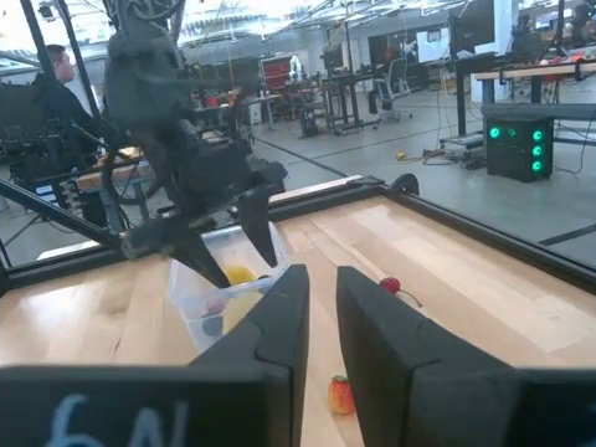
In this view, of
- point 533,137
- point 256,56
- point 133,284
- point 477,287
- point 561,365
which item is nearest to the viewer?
point 561,365

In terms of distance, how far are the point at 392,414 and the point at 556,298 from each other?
416 millimetres

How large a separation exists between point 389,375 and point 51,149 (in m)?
2.31

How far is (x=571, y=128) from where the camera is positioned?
10.962 ft

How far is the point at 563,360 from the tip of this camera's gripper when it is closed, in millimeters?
313

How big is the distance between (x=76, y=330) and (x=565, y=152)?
4003mm

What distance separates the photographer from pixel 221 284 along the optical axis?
39.5cm

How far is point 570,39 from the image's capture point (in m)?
3.04

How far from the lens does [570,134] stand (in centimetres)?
334.9

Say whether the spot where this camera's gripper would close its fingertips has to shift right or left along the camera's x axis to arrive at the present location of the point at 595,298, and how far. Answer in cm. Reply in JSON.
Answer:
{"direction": "right", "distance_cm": 28.1}

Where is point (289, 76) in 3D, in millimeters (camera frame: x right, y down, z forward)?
(-92, -1654, 4521)

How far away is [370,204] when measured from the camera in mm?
783

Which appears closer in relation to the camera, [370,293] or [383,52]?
[370,293]

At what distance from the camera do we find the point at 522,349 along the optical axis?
1.140 feet

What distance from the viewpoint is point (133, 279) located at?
634 millimetres

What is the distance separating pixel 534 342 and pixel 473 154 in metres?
3.73

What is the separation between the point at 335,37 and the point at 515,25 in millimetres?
1952

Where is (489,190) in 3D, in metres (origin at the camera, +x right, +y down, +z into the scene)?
(1.540, -0.265, 3.269)

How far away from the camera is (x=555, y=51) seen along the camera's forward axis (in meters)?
3.09

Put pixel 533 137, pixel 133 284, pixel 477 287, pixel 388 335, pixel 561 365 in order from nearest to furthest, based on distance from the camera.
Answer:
pixel 388 335 < pixel 561 365 < pixel 477 287 < pixel 133 284 < pixel 533 137

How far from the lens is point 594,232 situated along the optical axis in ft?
7.61

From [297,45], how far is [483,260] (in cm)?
444.7

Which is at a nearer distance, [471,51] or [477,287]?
[477,287]

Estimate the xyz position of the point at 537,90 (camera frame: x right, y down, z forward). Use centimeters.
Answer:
(196.6, -109.9, 333.8)

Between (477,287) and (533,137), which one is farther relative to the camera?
(533,137)

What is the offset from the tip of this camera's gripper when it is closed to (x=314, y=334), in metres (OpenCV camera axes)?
(0.010, 0.099, 0.316)

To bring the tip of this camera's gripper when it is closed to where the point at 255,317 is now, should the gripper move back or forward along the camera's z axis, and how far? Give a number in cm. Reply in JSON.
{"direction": "back", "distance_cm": 3.7}
